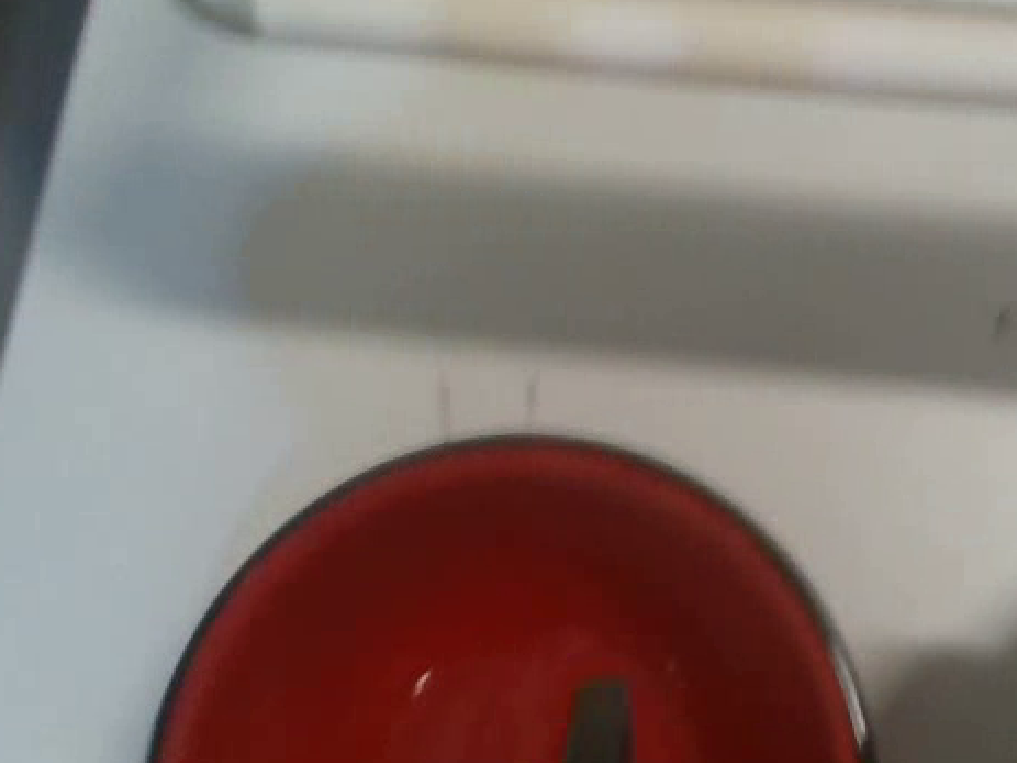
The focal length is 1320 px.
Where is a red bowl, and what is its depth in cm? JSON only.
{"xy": [497, 698], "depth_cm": 33.9}
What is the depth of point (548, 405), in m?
0.361
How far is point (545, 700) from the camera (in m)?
0.338
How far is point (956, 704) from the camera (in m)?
0.343
